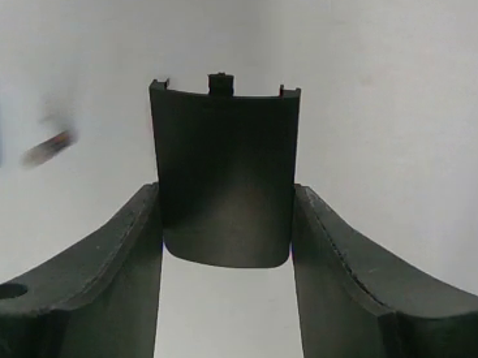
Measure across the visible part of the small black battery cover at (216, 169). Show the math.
Physical span ~ 3.7 cm
Endpoints: (157, 166), (293, 174)
Span in the image = sqrt((293 - 157)**2 + (174 - 166)**2) = 136 px
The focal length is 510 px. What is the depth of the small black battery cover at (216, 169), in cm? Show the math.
Depth = focal length * physical span / span in the image = 510 * 3.7 / 136 = 13.9 cm
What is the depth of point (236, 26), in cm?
27.1
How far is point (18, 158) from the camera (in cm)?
31.0
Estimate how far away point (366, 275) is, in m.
0.08
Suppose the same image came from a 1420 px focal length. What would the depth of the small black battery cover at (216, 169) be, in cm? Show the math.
Depth = focal length * physical span / span in the image = 1420 * 3.7 / 136 = 38.6 cm
